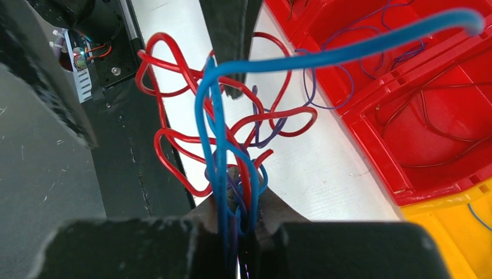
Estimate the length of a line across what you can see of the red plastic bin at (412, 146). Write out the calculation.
Actual size: about 12.0 cm
Opposite edges: (415, 69), (473, 184)
Apparent size = sqrt((473 - 415)^2 + (184 - 69)^2) = 129 px
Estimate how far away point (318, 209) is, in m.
0.319
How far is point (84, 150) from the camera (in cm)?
39.7
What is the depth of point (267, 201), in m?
0.090
